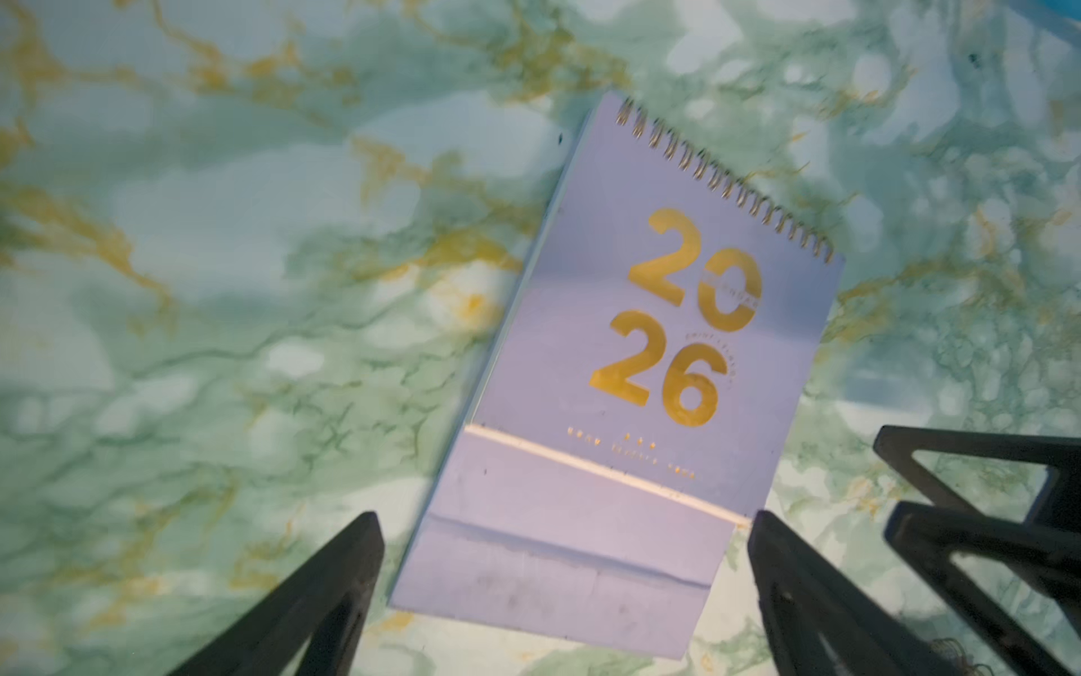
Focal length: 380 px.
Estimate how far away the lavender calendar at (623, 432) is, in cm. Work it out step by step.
True size ≈ 22.4 cm
Edges: (541, 633), (730, 175)
Size in the image = √((730 − 541)² + (633 − 175)²) = 495 px
Distance = focal length × true size / size in the image = 380 × 22.4 / 495 = 17.2 cm
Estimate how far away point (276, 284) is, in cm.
13.5
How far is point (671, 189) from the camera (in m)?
0.18
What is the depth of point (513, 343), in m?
0.16
